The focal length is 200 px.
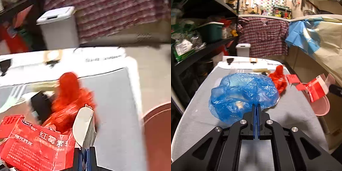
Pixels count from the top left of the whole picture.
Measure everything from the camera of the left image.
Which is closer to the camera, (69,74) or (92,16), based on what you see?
(69,74)

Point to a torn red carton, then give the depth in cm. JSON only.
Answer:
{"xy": [34, 150], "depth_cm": 13.5}

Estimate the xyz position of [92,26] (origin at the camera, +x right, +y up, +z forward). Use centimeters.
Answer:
(4.7, 38.7, 128.8)

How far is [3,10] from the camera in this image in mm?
821

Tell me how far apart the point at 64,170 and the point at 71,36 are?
1103 mm

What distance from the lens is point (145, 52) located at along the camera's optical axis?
1.26 metres

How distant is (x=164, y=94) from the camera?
884mm

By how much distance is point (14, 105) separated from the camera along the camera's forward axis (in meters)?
0.30

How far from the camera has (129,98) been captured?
1.245 feet

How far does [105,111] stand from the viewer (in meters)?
0.37

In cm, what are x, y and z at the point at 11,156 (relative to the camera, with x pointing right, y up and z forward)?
(-5.1, -4.8, 12.5)

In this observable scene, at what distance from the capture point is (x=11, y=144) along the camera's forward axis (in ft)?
0.43

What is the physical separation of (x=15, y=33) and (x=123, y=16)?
0.67 metres

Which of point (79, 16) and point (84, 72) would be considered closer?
point (84, 72)

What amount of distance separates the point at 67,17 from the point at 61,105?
851mm

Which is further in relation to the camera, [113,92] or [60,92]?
[113,92]

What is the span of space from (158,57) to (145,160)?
3.426ft

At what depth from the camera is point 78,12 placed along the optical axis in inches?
49.17
